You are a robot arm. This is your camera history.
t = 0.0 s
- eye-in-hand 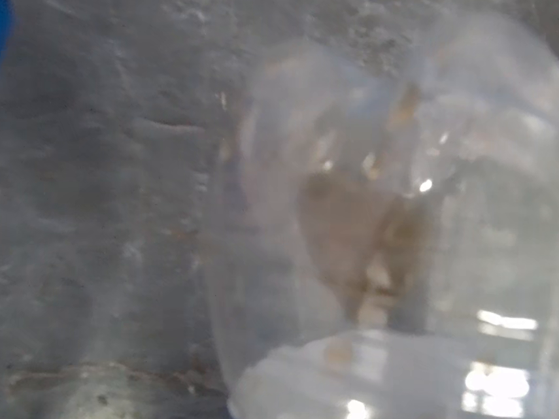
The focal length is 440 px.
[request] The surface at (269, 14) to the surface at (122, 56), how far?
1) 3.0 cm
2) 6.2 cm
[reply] 1
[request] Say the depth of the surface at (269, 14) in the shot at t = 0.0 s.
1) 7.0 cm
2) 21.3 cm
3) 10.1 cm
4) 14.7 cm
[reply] 3
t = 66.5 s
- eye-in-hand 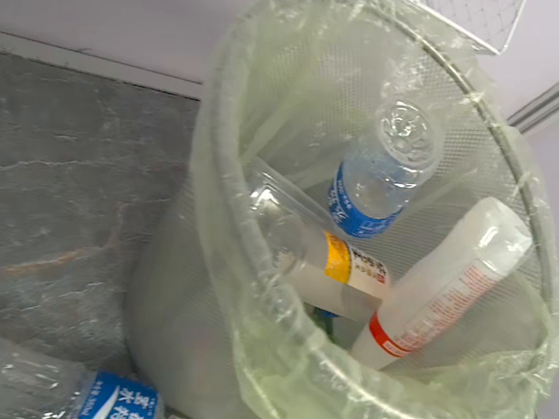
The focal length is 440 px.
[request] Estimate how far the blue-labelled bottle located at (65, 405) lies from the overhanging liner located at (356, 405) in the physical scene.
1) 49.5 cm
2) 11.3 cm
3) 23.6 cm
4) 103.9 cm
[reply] 3
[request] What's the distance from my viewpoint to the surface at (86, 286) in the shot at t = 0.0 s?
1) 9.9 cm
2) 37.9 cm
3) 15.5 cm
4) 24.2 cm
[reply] 1
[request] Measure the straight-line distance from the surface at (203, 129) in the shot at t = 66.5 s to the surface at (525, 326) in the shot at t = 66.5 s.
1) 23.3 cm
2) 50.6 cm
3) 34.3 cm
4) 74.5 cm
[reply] 1
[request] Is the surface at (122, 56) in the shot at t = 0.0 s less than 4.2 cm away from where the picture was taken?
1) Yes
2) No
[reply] 2
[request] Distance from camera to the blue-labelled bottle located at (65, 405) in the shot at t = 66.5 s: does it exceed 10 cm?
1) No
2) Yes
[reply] 2
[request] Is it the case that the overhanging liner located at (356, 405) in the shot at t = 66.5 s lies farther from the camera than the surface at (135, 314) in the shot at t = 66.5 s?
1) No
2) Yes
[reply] 1
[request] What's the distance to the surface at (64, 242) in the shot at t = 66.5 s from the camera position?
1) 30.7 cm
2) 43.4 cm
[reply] 2
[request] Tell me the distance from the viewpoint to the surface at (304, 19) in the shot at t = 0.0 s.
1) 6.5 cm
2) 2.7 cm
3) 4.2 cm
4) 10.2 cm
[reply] 4
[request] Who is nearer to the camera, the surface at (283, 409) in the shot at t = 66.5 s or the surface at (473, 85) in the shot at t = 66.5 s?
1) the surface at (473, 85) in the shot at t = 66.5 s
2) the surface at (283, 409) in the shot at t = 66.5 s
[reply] 2
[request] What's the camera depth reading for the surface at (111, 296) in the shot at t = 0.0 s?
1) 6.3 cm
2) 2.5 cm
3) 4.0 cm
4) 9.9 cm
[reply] 4
